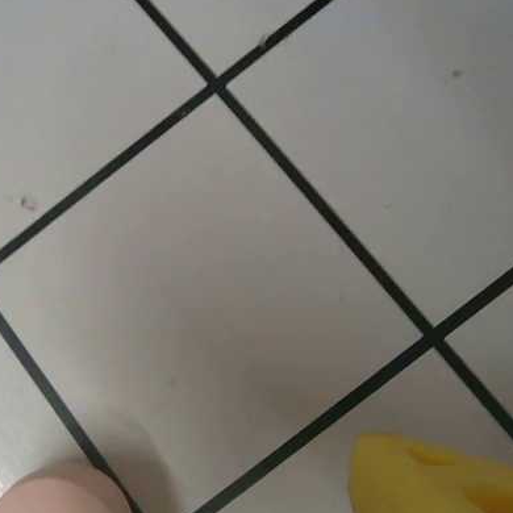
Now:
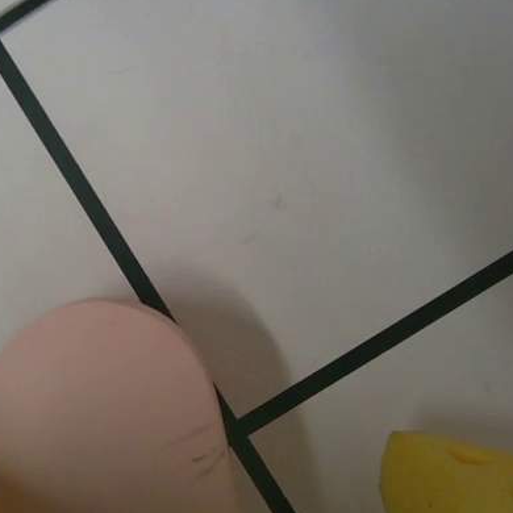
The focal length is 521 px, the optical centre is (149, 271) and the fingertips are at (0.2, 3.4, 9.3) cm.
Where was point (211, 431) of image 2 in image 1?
out of view
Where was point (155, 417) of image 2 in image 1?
out of view
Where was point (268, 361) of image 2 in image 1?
[174, 494]
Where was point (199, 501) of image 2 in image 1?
out of view
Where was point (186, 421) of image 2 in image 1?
out of view
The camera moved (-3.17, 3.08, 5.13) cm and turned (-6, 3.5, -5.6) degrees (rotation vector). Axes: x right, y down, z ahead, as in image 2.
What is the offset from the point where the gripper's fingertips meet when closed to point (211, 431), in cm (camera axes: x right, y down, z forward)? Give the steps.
Match in image 1: out of view, so can't triangulate
Estimated depth ≈ 8.5 cm
Right of the camera = (x − centre x) × depth ÷ focal length = (211 − 149) × 8.5 ÷ 521 = 1.0 cm
Down from the camera = (y − centre y) × depth ÷ focal length = (431 − 271) × 8.5 ÷ 521 = 2.6 cm
Offset = (right, down, depth) − fingertips = (1.0, 2.6, 8.5) − (0.2, 3.4, 9.3) = (0.8, -0.8, -0.8) cm
If I closed now, would that point be between the fingertips? maybe
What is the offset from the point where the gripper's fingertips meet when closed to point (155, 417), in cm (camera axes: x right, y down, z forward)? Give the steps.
Match in image 1: out of view, so can't triangulate
Estimated depth ≈ 8.6 cm
Right of the camera = (x − centre x) × depth ÷ focal length = (155 − 149) × 8.6 ÷ 521 = 0.1 cm
Down from the camera = (y − centre y) × depth ÷ focal length = (417 − 271) × 8.6 ÷ 521 = 2.4 cm
Offset = (right, down, depth) − fingertips = (0.1, 2.4, 8.6) − (0.2, 3.4, 9.3) = (-0.1, -1.0, -0.7) cm
If I closed now, would that point be between the fingertips? maybe
